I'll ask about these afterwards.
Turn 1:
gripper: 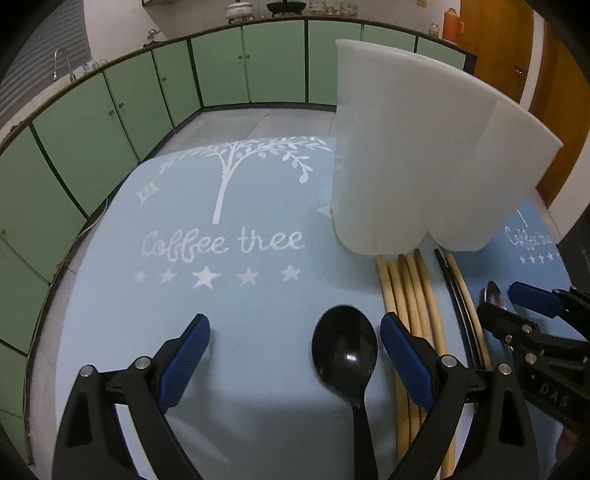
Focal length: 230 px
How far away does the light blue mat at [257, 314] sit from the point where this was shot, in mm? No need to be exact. 128 mm
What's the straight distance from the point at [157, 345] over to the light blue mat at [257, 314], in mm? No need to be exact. 70 mm
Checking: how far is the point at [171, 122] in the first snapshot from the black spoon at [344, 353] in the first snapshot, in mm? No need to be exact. 1850 mm
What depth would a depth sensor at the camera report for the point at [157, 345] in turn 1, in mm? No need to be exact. 115 mm
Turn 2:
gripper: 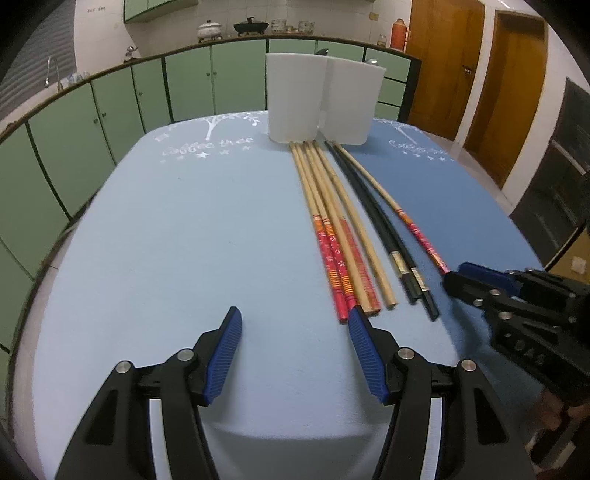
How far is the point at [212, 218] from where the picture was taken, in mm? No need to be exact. 180 mm
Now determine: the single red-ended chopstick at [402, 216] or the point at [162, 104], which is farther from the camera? the point at [162, 104]
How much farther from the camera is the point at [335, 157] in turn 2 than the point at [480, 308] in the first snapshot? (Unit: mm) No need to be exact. 136 mm
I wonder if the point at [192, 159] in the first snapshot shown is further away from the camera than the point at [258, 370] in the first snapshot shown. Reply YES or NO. YES
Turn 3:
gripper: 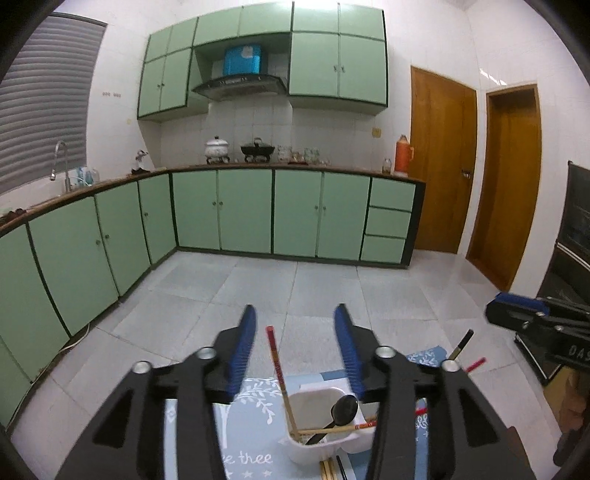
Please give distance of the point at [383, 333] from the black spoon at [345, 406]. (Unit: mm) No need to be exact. 1088 mm
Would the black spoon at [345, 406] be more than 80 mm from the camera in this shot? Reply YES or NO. YES
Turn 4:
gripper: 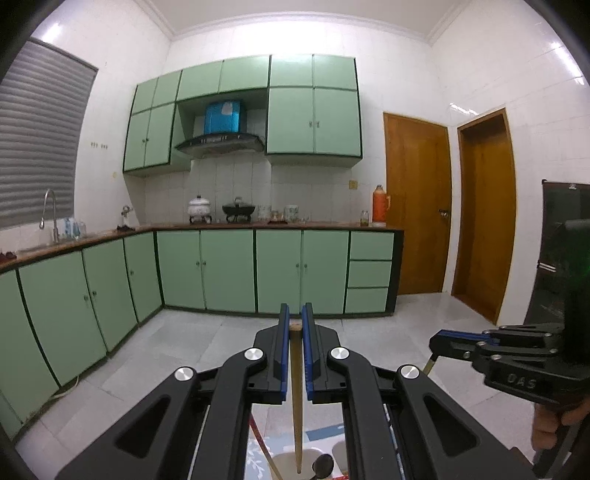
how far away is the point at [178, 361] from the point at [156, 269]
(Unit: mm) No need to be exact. 955 mm
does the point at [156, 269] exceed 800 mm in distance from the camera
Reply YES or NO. YES
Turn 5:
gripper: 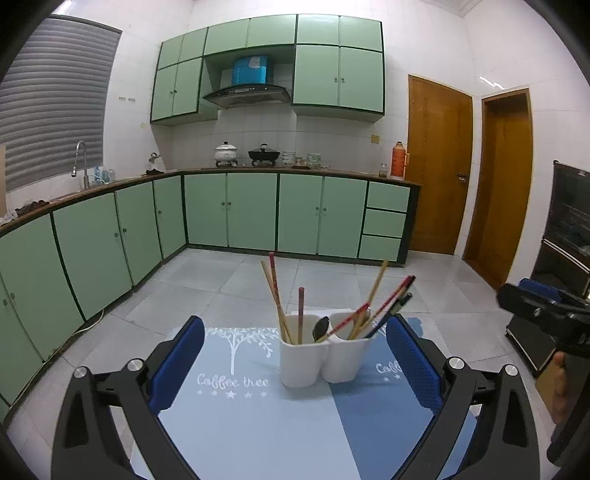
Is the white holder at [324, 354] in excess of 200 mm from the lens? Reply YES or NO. YES
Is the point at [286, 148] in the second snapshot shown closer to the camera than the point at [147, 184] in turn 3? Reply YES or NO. YES
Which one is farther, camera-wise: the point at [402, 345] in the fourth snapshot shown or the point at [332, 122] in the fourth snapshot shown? the point at [332, 122] in the fourth snapshot shown
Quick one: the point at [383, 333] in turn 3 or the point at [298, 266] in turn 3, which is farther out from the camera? the point at [298, 266] in turn 3
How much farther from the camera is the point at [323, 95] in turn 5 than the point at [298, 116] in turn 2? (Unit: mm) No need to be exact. 1313 mm
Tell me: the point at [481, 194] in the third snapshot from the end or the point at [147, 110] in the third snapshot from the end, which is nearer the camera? the point at [147, 110] in the third snapshot from the end
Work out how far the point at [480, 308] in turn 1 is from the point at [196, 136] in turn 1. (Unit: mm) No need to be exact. 1697 mm
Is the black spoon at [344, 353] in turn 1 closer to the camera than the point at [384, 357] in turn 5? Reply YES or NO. YES
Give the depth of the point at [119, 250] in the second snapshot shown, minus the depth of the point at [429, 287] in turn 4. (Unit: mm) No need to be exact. -2213 mm
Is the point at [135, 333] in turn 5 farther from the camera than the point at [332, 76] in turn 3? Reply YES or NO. NO
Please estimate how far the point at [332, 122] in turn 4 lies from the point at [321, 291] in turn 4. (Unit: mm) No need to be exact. 1415 mm
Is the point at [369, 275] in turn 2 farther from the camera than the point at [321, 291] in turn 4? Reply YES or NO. NO
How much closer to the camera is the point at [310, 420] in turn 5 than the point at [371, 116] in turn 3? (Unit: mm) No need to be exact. 1532 mm
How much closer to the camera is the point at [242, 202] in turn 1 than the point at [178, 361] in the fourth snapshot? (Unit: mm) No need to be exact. 1009 mm
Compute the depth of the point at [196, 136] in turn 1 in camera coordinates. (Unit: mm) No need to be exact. 1338 mm
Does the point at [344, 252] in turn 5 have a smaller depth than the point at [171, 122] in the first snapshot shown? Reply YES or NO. NO
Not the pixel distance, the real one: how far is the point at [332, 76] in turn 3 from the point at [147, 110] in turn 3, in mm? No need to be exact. 1756 mm
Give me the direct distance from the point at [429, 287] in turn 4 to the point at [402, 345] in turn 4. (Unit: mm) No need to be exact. 1306 mm
